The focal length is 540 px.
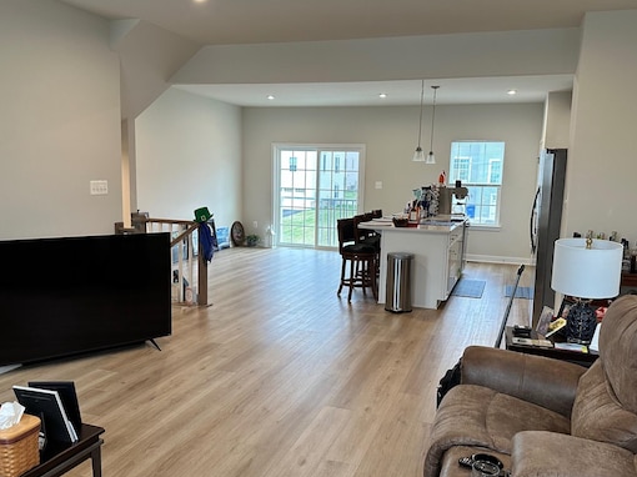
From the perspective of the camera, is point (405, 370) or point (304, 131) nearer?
point (405, 370)

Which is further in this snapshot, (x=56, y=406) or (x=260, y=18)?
(x=260, y=18)

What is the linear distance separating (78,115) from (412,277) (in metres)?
3.77

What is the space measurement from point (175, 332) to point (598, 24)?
4504mm

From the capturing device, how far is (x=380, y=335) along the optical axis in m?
5.06

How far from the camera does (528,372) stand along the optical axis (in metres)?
2.55

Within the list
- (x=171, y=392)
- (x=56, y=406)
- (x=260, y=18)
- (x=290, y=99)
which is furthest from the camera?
(x=290, y=99)

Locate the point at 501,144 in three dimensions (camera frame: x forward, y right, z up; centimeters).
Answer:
(918, 314, 161)

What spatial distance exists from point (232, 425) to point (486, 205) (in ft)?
24.2

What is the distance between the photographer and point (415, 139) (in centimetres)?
965

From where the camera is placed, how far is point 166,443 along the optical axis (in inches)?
118

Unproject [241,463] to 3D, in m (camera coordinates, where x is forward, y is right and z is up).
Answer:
(2.79, -0.40, -1.18)

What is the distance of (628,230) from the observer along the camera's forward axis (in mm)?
4398

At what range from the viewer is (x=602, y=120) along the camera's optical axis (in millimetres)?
4376

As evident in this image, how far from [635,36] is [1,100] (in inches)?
192

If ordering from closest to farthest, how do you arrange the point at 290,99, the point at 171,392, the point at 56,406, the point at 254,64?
1. the point at 56,406
2. the point at 171,392
3. the point at 254,64
4. the point at 290,99

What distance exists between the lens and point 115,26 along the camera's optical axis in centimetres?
498

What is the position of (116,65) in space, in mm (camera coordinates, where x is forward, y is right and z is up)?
(5123, -1894, 1624)

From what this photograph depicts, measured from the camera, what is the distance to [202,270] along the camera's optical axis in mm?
5846

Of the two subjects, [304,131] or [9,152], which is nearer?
[9,152]

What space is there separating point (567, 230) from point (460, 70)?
1877 mm

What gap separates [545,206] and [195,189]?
227 inches

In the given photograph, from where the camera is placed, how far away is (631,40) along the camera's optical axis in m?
4.26
